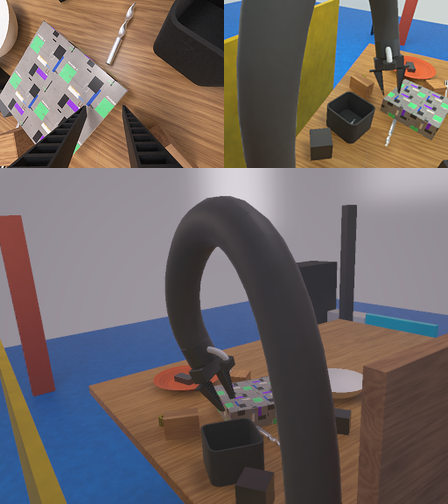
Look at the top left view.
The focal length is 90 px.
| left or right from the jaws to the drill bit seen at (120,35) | right |
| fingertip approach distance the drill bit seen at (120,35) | 8 centimeters |
